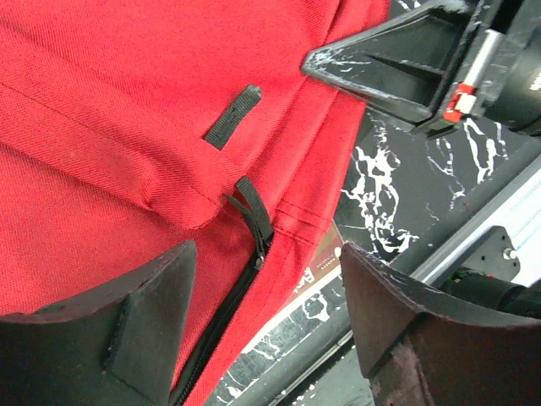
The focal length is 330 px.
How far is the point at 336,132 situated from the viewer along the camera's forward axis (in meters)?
0.21

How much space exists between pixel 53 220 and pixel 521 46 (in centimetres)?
25.1

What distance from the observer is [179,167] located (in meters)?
0.17

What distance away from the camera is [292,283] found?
0.686ft

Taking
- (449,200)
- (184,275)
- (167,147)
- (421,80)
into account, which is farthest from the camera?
(449,200)

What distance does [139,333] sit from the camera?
0.08 metres

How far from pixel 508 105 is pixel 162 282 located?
7.80 inches

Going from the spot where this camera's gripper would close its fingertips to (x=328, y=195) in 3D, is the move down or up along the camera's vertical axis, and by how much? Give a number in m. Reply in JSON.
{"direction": "up", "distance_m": 0.026}

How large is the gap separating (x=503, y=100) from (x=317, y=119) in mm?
102

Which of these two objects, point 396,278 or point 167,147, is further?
point 167,147

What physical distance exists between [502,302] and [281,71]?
0.28 m

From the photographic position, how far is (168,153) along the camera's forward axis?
166 mm

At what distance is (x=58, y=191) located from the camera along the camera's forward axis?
0.17 m

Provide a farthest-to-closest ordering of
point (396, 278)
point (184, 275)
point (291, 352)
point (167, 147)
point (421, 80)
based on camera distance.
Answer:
point (291, 352)
point (421, 80)
point (167, 147)
point (184, 275)
point (396, 278)

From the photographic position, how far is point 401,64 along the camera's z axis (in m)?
0.19

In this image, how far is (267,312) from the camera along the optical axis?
0.659 feet

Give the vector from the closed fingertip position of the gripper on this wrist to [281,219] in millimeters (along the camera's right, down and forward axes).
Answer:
(8, -11, 59)

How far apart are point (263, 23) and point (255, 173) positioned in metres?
0.09

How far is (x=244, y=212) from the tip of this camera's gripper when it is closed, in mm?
41

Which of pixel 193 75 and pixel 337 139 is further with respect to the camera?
pixel 337 139

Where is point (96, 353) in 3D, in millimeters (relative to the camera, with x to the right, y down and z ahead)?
(-34, 29, 63)

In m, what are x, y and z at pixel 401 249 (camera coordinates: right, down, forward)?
(0.139, 0.046, 0.350)

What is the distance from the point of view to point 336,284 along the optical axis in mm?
322

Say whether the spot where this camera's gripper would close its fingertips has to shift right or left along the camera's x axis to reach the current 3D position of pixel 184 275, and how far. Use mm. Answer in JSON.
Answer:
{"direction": "left", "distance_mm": 32}

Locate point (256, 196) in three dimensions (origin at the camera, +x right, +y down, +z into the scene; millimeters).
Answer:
(-9, -5, 185)

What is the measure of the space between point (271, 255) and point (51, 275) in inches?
4.71
